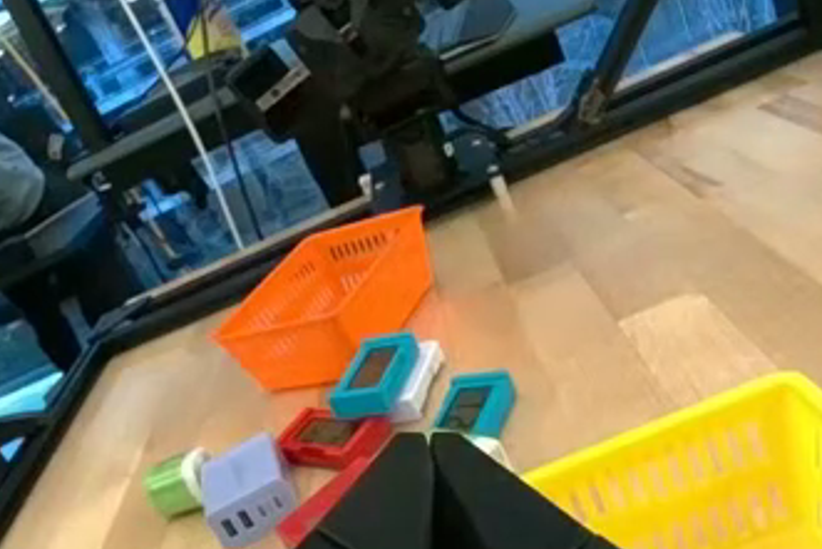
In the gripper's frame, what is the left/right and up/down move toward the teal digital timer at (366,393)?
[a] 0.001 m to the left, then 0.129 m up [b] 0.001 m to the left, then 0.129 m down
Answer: [b] 0.001 m to the left, then 0.129 m down
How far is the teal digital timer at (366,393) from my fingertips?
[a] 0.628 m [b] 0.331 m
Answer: [b] 0.331 m
